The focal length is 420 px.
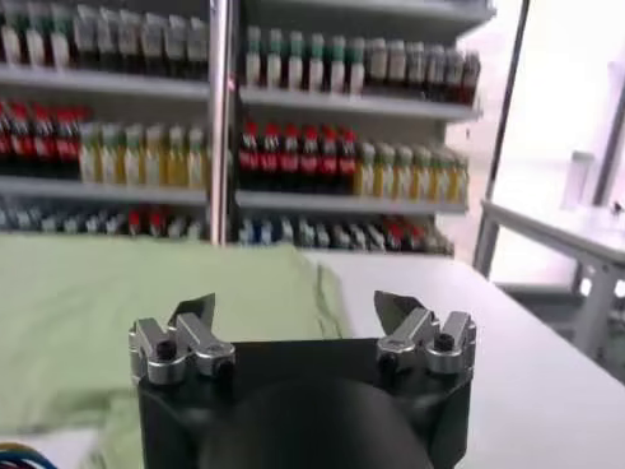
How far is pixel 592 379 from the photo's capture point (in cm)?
44.2

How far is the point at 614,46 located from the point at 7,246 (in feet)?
8.816

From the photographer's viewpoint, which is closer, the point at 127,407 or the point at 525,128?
the point at 127,407

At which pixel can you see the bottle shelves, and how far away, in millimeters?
(162, 156), 1477 millimeters

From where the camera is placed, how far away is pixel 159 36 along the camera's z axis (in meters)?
1.394

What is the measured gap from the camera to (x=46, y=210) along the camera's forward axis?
62.49 inches

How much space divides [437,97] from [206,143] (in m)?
0.861

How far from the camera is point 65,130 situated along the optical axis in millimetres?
1409

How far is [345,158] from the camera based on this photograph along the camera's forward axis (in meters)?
1.548

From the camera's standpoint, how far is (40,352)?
0.393 metres

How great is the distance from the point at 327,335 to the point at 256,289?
0.464 ft

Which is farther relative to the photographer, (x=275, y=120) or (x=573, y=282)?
(x=573, y=282)

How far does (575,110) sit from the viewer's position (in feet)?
7.330

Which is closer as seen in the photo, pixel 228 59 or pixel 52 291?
pixel 52 291

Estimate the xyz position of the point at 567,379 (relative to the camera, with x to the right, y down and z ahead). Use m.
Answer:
(0.265, 0.150, 0.437)

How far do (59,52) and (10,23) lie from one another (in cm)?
16.7

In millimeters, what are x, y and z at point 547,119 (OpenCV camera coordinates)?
(1244, -608, 2240)

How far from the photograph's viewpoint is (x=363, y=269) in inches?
27.01

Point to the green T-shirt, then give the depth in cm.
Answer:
(47,319), 44.9 cm
